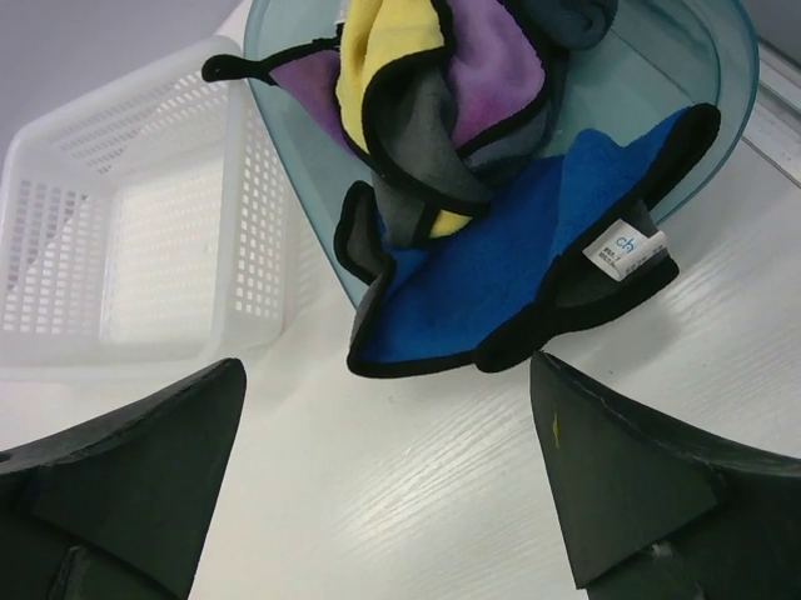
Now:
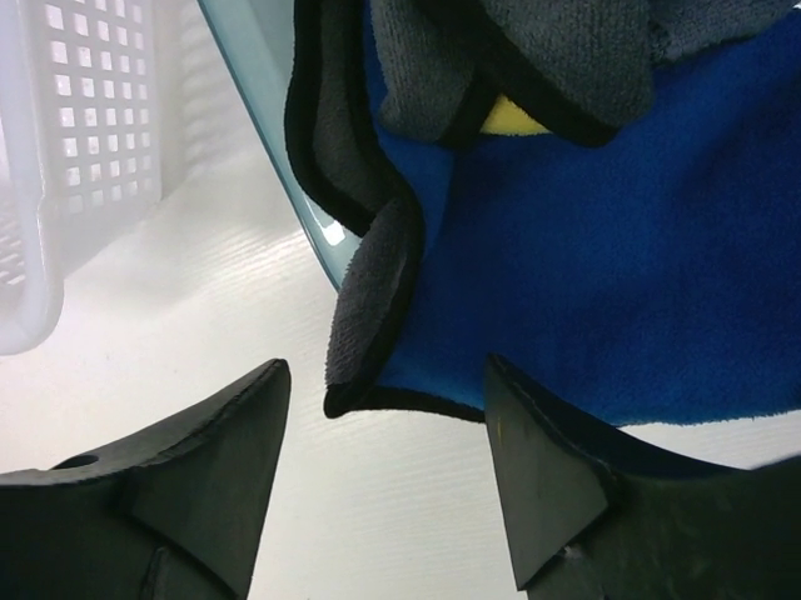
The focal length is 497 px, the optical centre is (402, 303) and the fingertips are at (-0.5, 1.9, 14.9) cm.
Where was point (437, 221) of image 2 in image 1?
[408, 270]
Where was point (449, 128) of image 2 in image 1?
[414, 234]
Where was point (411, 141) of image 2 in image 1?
[401, 249]
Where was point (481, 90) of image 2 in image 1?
[425, 213]
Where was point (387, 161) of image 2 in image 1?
[383, 251]
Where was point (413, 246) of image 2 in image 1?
[386, 275]
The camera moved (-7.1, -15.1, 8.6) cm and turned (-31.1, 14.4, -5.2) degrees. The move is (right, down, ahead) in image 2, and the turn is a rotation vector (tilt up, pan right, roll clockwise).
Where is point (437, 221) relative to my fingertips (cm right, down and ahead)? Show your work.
Match in image 1: (408, 270)
Lens distortion: small
Without the rotation = (408, 270) rotated by (31.1, -14.4, 5.2) degrees = (283, -58)
Disparity in y = -58 - 221 = -279 px
Pixels from centre = -58 - 303 = -361 px
Depth = (focal length * move down - pixels from centre * move ahead) / disparity = (497 * (-15.1) - (-361) * 8.6) / (-279) = (-7504.7 - (-3104.6)) / (-279) = -4400.1 / (-279) = 15.8 cm
Right of the camera = (x - centre x) * depth / focal length = (437 - 402) * 15.8 / 497 = 1.1 cm
Down from the camera = (y - centre y) * depth / focal length = (221 - 303) * 15.8 / 497 = -2.6 cm
Offset = (right, down, depth) - fingertips = (1.1, -2.6, 15.8) - (-0.5, 1.9, 14.9) = (1.6, -4.5, 0.9) cm
Between the fingers? no
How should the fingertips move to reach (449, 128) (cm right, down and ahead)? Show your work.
Match in image 1: (414, 234)
Lens distortion: small
Without the rotation = (414, 234) rotated by (31.1, -14.4, 5.2) degrees = (293, -113)
Disparity in y = -113 - 128 = -241 px
Pixels from centre = -113 - 303 = -416 px
Depth = (focal length * move down - pixels from centre * move ahead) / disparity = (497 * (-15.1) - (-416) * 8.6) / (-241) = (-7504.7 - (-3577.6)) / (-241) = -3927.1 / (-241) = 16.3 cm
Right of the camera = (x - centre x) * depth / focal length = (449 - 402) * 16.3 / 497 = 1.5 cm
Down from the camera = (y - centre y) * depth / focal length = (128 - 303) * 16.3 / 497 = -5.7 cm
Offset = (right, down, depth) - fingertips = (1.5, -5.7, 16.3) - (-0.5, 1.9, 14.9) = (2.0, -7.6, 1.4) cm
Between the fingers? no
